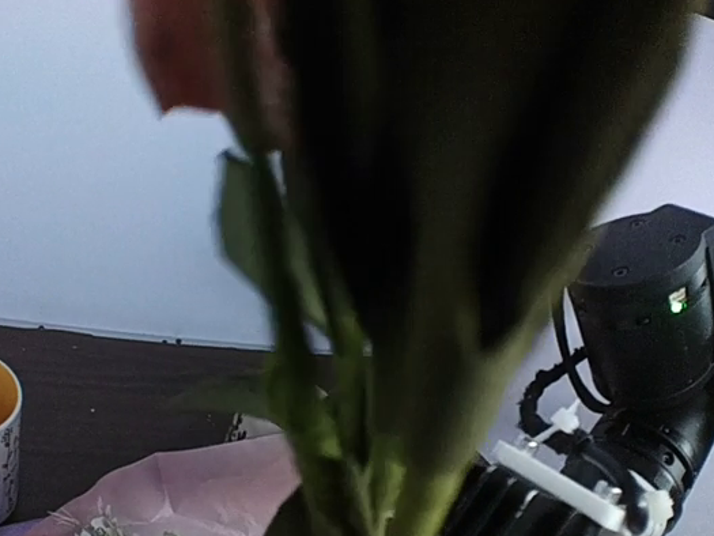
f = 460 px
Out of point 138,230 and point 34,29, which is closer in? Point 34,29 is closer.
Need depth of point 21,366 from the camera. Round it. 16 inches.
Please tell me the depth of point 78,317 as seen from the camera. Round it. Maybe 21 inches.
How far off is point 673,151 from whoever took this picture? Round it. I'd say 25 inches.
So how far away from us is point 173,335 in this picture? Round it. 25 inches.
